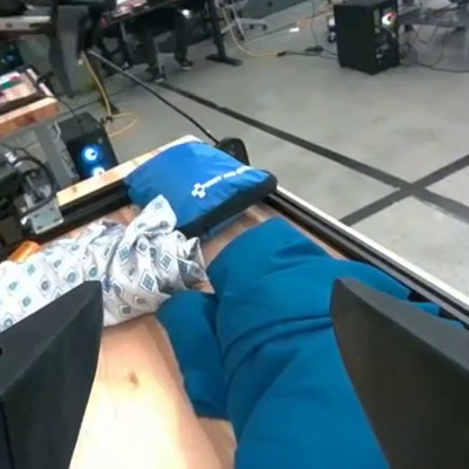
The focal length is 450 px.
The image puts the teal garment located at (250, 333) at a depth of 36.6 cm.
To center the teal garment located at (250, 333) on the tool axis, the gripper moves 4.2 cm right and 15.3 cm down.
